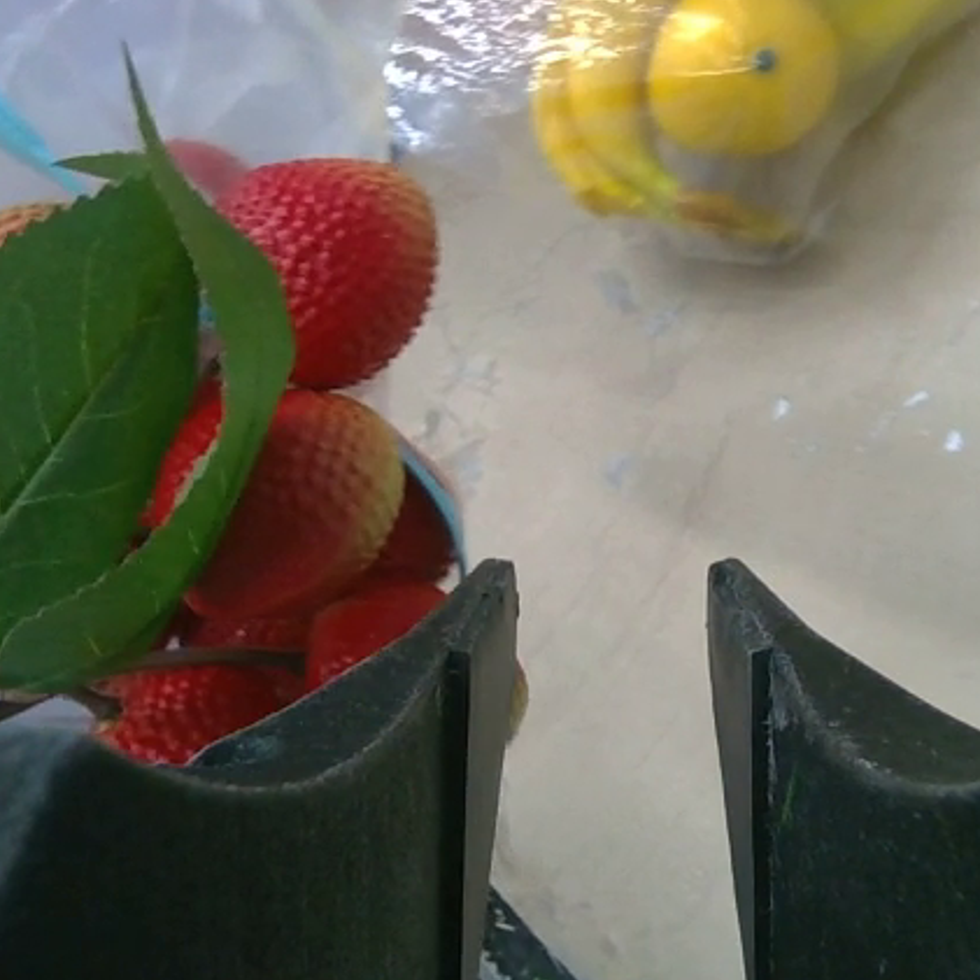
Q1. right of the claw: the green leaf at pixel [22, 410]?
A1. Nope.

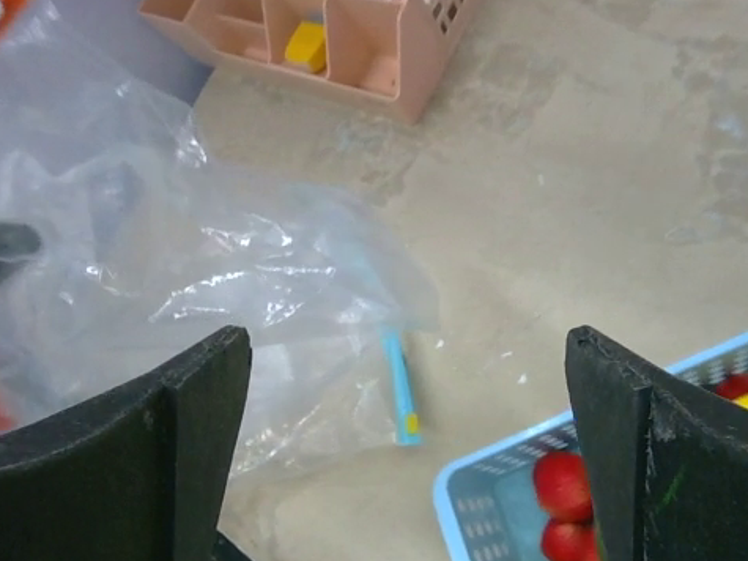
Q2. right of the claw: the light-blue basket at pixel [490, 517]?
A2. Yep.

